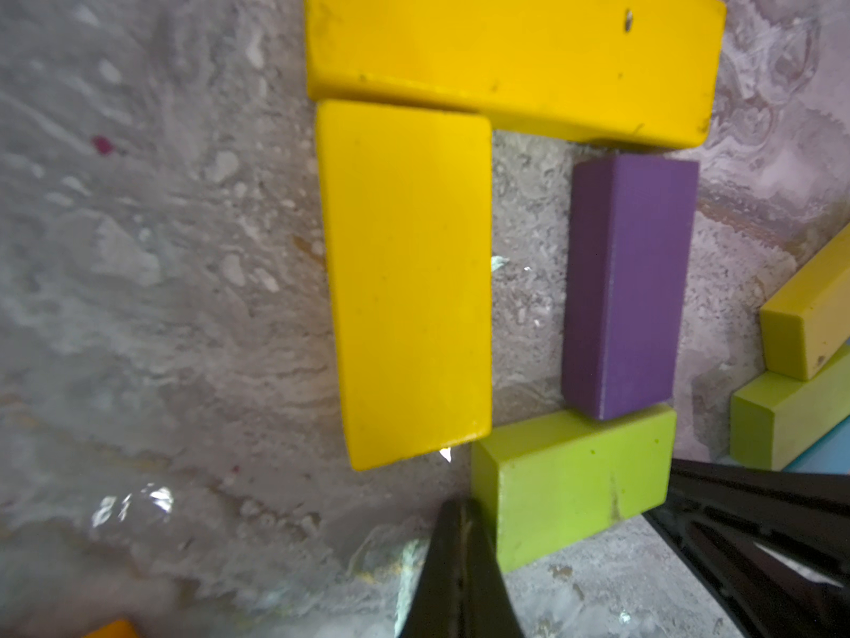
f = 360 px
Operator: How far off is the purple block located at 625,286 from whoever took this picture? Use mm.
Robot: 86 millimeters
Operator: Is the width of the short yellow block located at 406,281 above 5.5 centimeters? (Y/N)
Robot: N
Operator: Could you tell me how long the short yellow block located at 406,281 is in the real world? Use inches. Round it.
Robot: 2 inches
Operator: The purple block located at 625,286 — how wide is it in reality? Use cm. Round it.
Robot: 3 centimeters
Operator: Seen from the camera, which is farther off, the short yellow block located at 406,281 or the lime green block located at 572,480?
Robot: the lime green block
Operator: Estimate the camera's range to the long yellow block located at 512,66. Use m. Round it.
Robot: 0.06 meters
